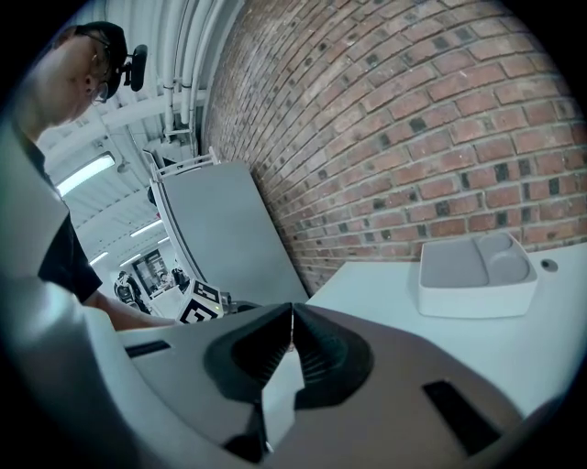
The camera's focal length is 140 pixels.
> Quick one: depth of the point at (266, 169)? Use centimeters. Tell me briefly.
77.9cm, roughly.
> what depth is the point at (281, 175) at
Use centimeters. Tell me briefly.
Looks like 71.1cm.
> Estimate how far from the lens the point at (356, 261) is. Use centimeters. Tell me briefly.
The depth is 58.3cm.
